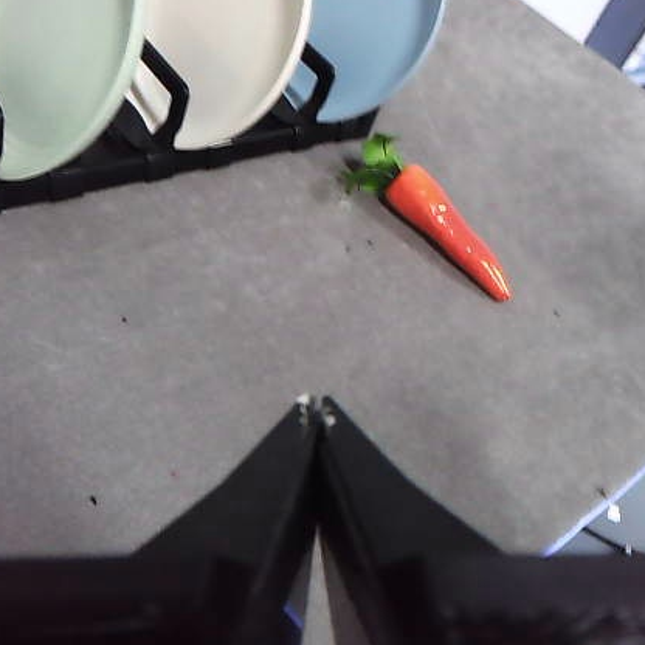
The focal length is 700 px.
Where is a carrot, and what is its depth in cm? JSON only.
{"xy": [405, 185], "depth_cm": 59.0}
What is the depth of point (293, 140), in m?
0.62
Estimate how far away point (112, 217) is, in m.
0.50
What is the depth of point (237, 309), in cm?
47.9
